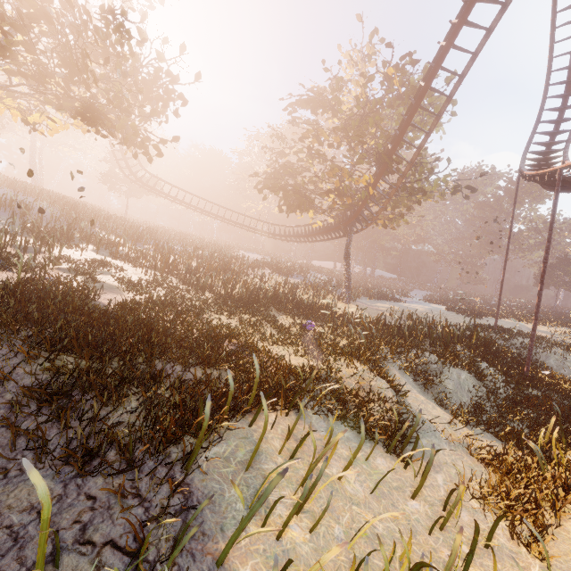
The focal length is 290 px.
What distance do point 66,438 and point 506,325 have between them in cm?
3241

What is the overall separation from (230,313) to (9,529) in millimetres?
9950

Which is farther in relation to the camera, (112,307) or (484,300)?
(484,300)

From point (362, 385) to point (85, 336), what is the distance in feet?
23.9

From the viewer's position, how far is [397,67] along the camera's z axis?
19.3m

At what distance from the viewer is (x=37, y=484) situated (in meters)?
2.16

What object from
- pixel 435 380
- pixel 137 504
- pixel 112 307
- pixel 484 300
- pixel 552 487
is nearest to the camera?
pixel 137 504

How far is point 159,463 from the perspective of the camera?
3.50 m

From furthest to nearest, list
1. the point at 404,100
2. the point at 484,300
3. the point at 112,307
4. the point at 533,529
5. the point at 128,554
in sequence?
the point at 484,300, the point at 404,100, the point at 112,307, the point at 533,529, the point at 128,554

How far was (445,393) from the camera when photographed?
10.2 meters

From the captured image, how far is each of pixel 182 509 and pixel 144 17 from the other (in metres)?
12.3

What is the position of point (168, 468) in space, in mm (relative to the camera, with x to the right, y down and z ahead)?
(-1512, 2363, 3680)

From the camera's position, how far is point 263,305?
1514 cm

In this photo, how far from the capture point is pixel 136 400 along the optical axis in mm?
4859

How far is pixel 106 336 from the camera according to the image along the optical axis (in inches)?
265

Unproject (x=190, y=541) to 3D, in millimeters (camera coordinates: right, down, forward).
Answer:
(-978, 2630, 2938)

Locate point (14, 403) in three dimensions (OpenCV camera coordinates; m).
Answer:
(-3.76, 1.64, 3.96)

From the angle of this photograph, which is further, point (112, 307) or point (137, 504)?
point (112, 307)

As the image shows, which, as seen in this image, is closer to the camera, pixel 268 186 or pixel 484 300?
pixel 268 186

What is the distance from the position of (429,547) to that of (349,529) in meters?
1.54

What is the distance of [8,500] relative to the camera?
2.83 meters

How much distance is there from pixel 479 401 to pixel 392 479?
693cm

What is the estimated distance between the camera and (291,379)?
24.0 ft
